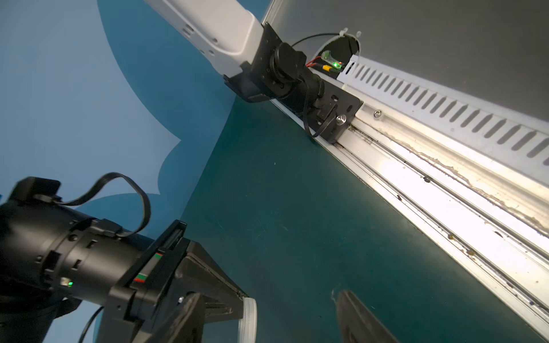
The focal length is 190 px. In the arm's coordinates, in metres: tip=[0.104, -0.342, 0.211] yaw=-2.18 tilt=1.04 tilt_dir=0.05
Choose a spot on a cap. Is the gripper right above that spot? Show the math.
Cap: at (248, 318)
Where the gripper would land: (392, 266)
Offset right in the picture ~ -0.068 m
Offset up in the picture ~ -0.032 m
Picture right, in the arm's axes = (cos(yaw), sin(yaw)) = (cos(-2.18), sin(-2.18)) = (-0.572, -0.820)
Picture up, in the arm's axes = (-sin(yaw), cos(yaw)) = (0.820, -0.572)
Move = offset right * picture right + offset up * picture up = -0.068 * (-0.572, -0.820) + (-0.032) * (0.820, -0.572) = (0.013, 0.074) m
New position = tip + move = (0.104, -0.342) + (0.013, 0.074) = (0.117, -0.268) m
Distance to move = sqrt(0.013**2 + 0.074**2) = 0.075 m
Lined up (within 0.02 m)? 0.075 >= 0.02, so no
